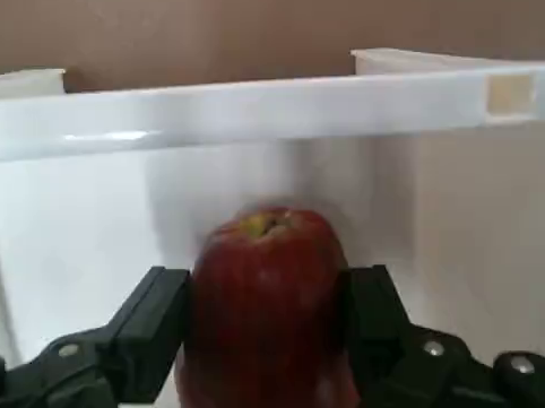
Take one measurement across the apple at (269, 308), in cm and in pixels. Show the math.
Actual size: about 4.2 cm
Endpoints: (191, 308), (337, 308)
Size in pixels = 337 - 191 = 146 px
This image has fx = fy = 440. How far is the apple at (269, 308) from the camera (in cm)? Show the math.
Depth = focal length * actual size / size in pixels = 440 * 4.2 / 146 = 12.7 cm
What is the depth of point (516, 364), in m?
0.088
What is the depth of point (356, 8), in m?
0.186
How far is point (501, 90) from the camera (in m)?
0.086
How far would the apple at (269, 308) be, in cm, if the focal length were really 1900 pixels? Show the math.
Depth = focal length * actual size / size in pixels = 1900 * 4.2 / 146 = 54.7 cm
